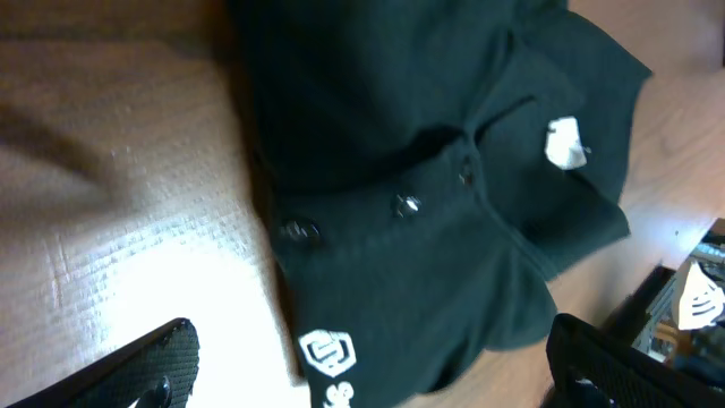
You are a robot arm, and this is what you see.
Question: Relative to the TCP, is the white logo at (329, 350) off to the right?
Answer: no

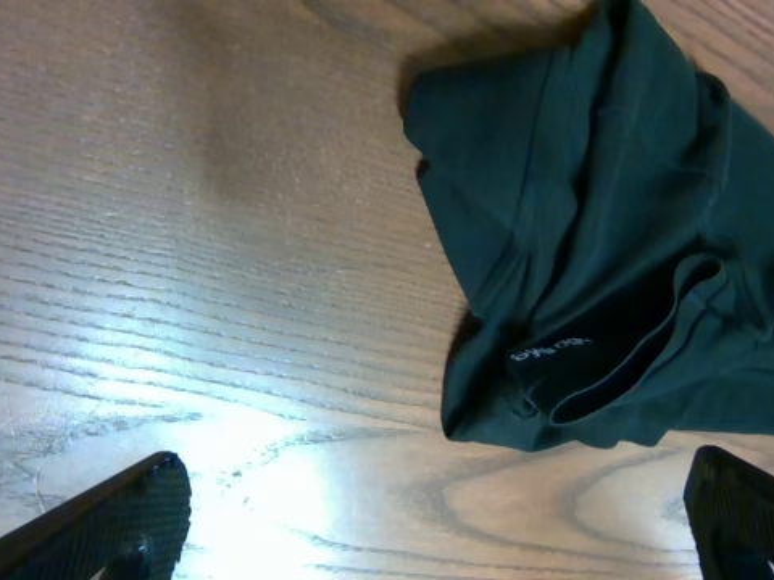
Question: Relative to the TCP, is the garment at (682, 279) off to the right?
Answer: yes

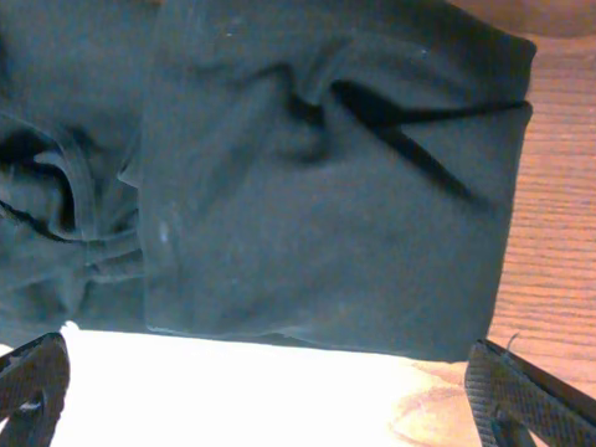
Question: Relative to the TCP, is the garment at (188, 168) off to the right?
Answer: no

